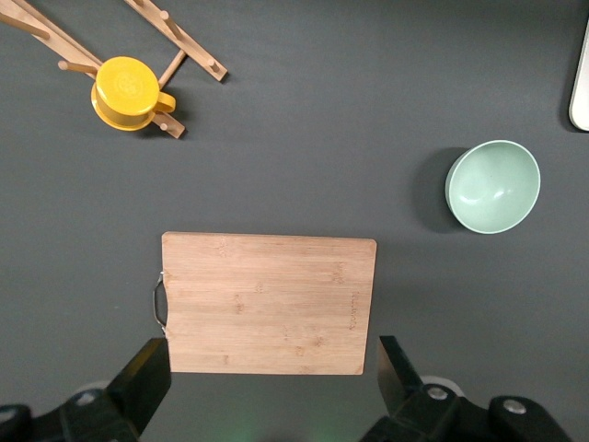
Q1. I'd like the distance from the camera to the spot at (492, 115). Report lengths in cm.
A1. ~53.5 centimetres.

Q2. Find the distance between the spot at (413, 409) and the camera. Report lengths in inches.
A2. ~3.8 inches.

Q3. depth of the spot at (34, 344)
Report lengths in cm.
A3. ~58.1 centimetres.

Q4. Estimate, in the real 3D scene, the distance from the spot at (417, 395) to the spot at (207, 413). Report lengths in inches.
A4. ~24.6 inches.

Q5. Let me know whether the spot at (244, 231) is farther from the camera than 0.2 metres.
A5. Yes.

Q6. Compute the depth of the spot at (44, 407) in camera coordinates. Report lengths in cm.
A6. ~60.7 centimetres.

